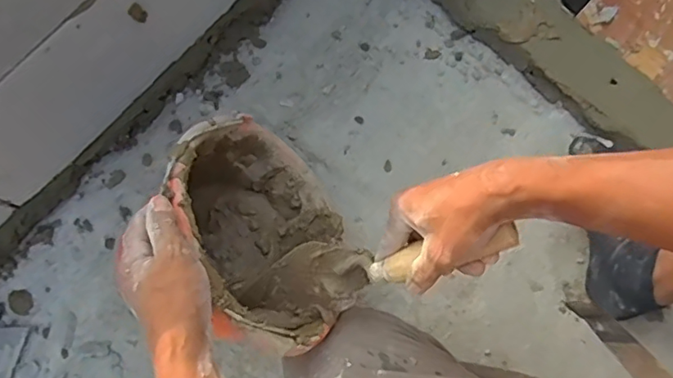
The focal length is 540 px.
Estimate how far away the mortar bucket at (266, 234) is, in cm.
56.5
